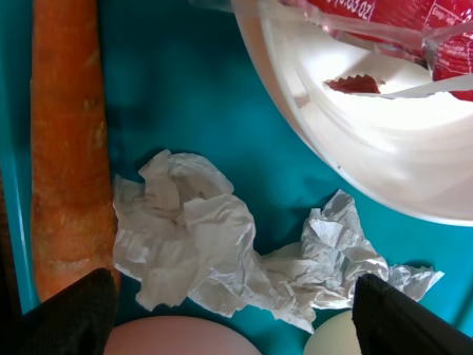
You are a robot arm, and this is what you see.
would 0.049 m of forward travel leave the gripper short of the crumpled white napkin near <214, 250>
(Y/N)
N

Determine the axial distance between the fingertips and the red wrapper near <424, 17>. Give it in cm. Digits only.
2.3

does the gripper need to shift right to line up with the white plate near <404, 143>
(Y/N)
Y

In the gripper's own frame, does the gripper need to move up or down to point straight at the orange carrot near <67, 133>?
up

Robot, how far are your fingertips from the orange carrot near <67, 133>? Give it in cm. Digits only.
6.5

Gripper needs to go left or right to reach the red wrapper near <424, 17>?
right

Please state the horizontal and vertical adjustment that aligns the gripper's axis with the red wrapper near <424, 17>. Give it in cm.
right 4.8, then up 6.8

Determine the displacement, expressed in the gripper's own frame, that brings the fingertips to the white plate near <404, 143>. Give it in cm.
right 6.2, then up 2.5, then forward 4.5

